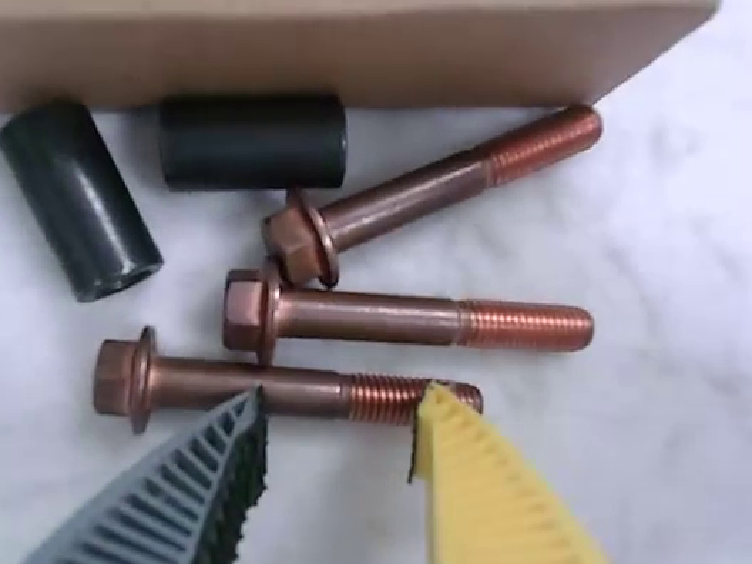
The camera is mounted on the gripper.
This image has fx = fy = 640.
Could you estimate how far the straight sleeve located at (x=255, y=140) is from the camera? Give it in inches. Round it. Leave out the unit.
6
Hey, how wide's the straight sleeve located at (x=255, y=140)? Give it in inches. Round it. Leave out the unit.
1
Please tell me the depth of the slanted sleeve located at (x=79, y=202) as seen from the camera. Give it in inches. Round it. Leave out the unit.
6
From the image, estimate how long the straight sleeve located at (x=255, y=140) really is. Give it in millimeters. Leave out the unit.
47
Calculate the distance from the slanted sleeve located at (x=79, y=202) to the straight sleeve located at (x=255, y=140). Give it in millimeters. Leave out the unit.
46
